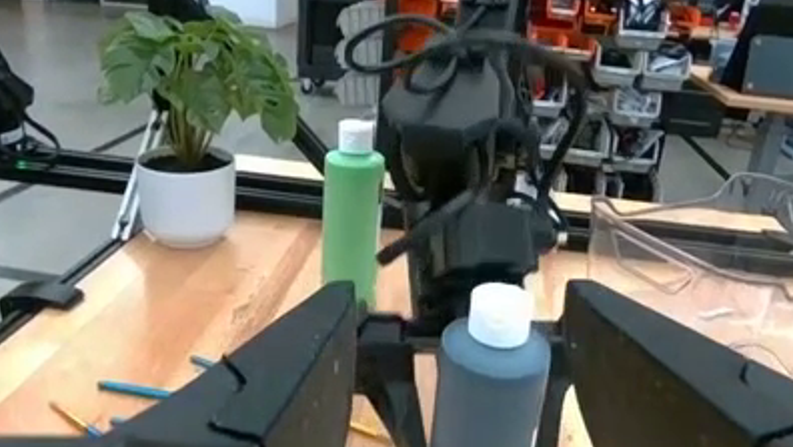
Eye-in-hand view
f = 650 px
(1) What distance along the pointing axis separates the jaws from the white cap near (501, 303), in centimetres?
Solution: around 15.1 centimetres
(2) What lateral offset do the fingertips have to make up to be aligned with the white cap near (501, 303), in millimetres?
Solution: right by 35 millimetres
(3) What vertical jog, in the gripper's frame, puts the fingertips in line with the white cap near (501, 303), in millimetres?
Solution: down by 88 millimetres
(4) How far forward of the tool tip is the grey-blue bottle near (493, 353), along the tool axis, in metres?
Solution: around 0.142 metres
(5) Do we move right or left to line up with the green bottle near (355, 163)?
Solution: left
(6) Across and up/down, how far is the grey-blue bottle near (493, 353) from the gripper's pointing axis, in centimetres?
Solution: right by 3.1 centimetres / down by 10.8 centimetres
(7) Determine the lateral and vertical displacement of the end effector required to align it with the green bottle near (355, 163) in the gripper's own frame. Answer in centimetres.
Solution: left by 4.4 centimetres / down by 10.4 centimetres
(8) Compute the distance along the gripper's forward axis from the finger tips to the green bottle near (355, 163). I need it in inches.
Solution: around 15.6 inches
